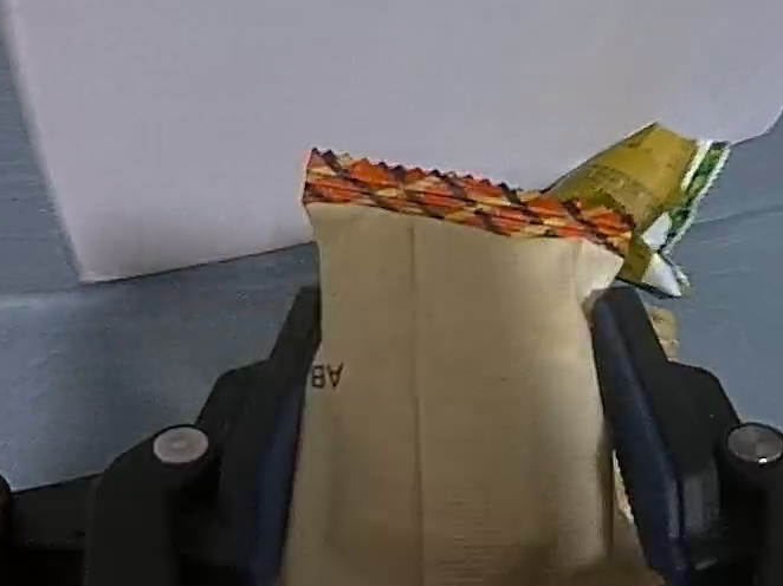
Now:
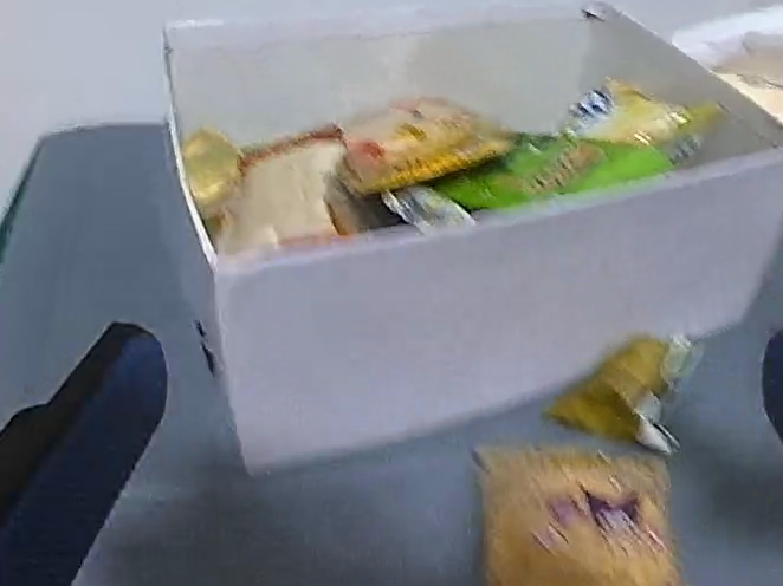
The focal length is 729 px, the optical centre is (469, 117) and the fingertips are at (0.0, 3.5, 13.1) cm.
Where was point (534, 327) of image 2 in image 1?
[495, 76]
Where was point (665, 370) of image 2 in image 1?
[685, 183]
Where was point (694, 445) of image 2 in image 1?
[712, 291]
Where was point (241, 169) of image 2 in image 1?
out of view
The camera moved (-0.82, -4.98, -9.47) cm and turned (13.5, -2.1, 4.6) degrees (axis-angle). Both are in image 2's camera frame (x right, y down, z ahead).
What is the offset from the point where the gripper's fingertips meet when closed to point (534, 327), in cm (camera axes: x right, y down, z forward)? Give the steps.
Same point in image 1: (495, 76)
Lens distortion: too large to triangulate
Depth by eye ≈ 29.8 cm
Right of the camera ≈ 2.7 cm
Down from the camera ≈ 8.9 cm
From the fingertips = (right, down, depth) - fingertips = (2.7, 8.9, 29.8) - (0.0, 3.5, 13.1) = (2.7, 5.4, 16.7) cm
Between the fingers? no
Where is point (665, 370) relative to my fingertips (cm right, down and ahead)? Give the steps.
Same point in image 1: (685, 183)
Lens distortion: too large to triangulate
Depth by eye ≈ 31.6 cm
Right of the camera ≈ 9.1 cm
Down from the camera ≈ 11.8 cm
From the fingertips = (right, down, depth) - fingertips = (9.1, 11.8, 31.6) - (0.0, 3.5, 13.1) = (9.1, 8.3, 18.5) cm
Between the fingers? no
